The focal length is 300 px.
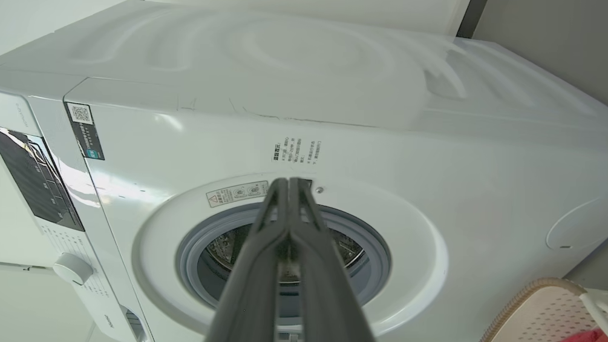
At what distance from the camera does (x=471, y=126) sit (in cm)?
32.3

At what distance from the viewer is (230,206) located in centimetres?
37.4

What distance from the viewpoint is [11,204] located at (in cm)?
104.8

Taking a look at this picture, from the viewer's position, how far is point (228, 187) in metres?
0.35

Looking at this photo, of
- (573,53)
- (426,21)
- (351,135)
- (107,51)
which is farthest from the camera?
(426,21)

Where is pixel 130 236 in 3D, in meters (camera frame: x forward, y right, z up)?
(0.377, -0.228, -0.086)

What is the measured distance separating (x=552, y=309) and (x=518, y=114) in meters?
0.29

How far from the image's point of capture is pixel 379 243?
0.43 meters

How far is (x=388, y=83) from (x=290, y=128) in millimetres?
179

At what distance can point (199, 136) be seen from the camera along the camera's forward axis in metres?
0.28

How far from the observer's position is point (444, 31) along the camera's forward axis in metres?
0.81

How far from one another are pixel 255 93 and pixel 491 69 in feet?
1.45

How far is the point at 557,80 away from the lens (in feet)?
1.76

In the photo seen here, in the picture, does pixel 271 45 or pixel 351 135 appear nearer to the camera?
pixel 351 135

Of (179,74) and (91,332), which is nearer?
(179,74)

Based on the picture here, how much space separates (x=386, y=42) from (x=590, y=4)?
0.34 m

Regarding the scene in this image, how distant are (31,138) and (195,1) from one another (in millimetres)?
592

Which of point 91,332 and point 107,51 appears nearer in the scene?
point 107,51

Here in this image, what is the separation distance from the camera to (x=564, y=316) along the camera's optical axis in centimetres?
44.1

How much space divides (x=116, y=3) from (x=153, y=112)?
667 millimetres

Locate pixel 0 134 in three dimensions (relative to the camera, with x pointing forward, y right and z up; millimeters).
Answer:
(288, -323, 39)

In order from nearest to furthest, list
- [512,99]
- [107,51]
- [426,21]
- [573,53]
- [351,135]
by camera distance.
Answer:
[351,135] < [107,51] < [512,99] < [573,53] < [426,21]

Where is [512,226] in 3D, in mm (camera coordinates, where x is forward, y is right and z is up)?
(394, 265, -70)
